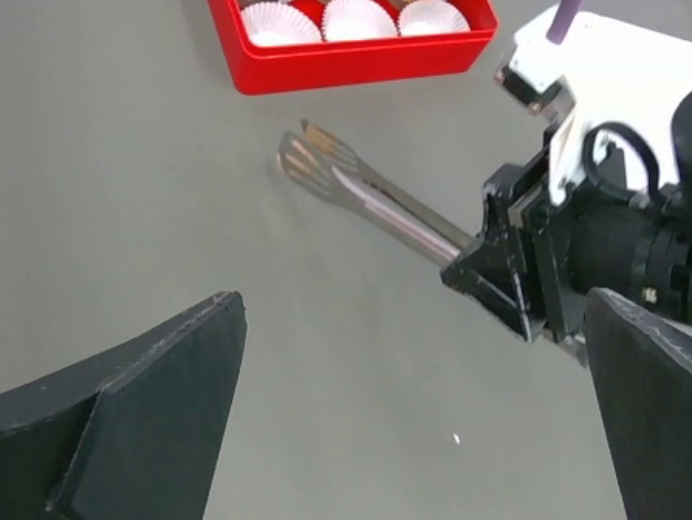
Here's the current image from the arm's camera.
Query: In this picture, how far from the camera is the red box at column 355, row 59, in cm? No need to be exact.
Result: 52 centimetres
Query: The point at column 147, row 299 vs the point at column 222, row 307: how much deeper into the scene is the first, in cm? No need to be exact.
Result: 31 centimetres
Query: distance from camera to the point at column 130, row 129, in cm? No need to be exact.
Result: 49 centimetres
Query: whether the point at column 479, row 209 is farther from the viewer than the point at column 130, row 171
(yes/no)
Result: yes
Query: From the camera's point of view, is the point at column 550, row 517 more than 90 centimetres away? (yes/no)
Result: no
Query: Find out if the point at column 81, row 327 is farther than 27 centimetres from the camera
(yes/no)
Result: yes
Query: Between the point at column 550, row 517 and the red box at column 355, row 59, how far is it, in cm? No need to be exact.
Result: 41 centimetres
